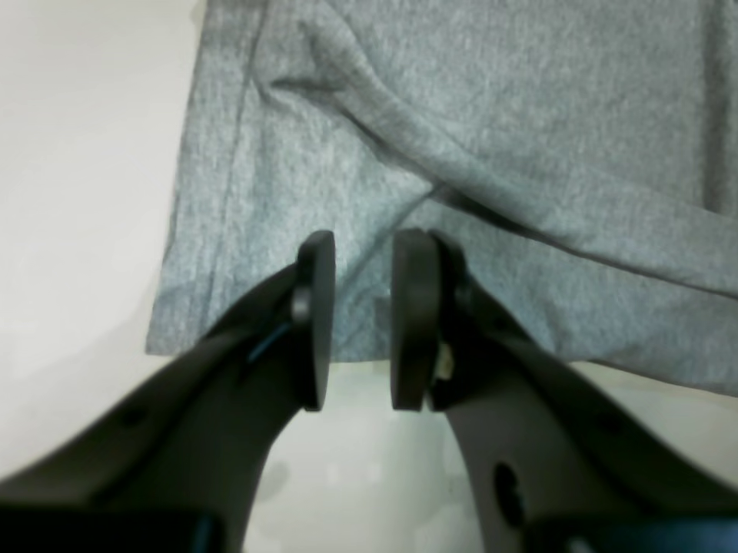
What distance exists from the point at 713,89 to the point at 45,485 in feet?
1.42

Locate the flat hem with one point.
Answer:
[187,330]

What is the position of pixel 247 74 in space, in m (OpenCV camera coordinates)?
(-0.050, -0.085, 0.177)

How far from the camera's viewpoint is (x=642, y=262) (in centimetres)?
25.4

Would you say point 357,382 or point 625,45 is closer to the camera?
point 357,382

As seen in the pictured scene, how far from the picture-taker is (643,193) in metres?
0.26

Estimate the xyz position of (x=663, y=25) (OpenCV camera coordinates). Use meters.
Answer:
(0.211, -0.180, 0.293)

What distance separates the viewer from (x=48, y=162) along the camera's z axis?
0.15m

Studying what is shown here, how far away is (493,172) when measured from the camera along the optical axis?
216 mm

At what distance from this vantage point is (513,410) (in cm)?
7.2

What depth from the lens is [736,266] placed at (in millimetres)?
281

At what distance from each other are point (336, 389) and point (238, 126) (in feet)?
0.40

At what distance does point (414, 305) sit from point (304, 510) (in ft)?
0.47

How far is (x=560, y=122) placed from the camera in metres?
0.25

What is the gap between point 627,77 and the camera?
0.28 meters

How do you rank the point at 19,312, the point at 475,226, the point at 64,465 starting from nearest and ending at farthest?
the point at 64,465 → the point at 19,312 → the point at 475,226

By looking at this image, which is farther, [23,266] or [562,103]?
[562,103]
